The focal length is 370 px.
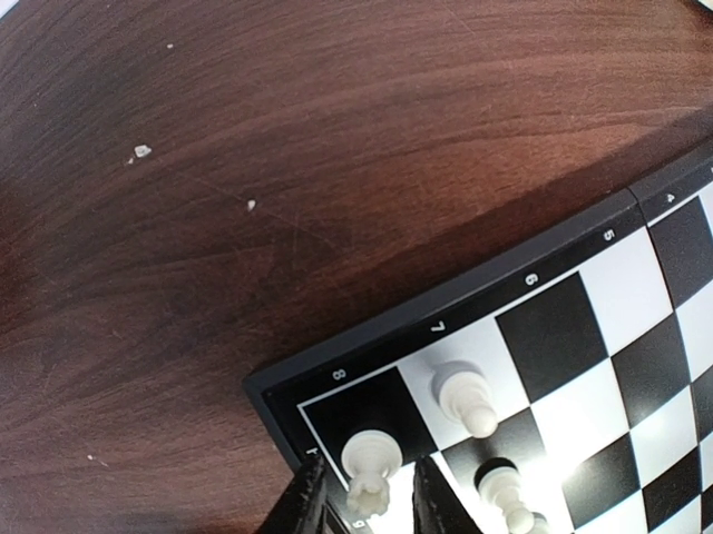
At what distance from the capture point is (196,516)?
0.13 meters

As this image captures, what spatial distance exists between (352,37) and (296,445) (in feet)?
0.47

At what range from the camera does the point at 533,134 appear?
118 millimetres

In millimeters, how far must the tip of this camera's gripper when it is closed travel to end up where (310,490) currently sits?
24

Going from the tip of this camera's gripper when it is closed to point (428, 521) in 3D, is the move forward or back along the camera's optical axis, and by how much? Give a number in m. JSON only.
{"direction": "back", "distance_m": 0.026}

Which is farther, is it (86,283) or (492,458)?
(86,283)

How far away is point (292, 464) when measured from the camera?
109mm

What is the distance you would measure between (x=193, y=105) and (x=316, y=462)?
0.13 m

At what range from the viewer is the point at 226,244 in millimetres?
125

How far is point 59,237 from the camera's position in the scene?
12.9cm

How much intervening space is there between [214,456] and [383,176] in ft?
0.41

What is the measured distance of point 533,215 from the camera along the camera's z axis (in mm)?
119

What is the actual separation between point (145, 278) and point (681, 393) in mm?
210

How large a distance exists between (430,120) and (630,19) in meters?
0.12

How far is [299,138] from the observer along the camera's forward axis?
12.2cm

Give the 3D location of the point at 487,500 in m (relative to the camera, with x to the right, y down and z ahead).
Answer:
(0.038, 0.071, 0.101)

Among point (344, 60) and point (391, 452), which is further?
point (344, 60)

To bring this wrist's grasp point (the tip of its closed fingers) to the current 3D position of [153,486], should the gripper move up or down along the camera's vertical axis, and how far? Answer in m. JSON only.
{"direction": "down", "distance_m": 0.040}

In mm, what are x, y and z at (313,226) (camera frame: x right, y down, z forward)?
(-18, -17, 123)

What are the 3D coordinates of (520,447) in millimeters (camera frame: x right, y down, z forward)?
(50, 55, 106)

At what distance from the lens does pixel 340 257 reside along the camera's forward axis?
123mm

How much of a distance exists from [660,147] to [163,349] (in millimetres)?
215

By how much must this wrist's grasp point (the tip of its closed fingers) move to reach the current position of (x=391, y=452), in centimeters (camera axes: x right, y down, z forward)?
(0.6, -0.2, 0.7)

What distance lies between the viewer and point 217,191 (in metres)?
0.12

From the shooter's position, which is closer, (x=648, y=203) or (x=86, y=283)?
(x=648, y=203)
